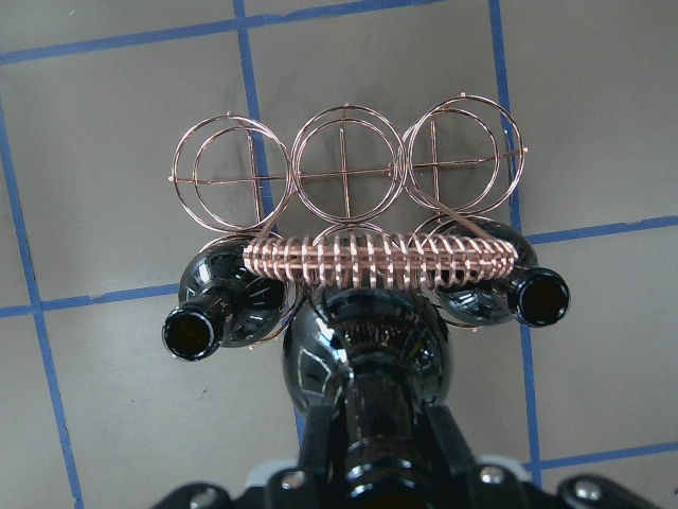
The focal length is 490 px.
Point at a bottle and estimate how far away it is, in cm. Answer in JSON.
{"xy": [229, 306], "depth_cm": 25.9}
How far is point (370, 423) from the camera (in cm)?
13.4
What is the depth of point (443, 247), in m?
0.161
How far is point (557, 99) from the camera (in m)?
0.468
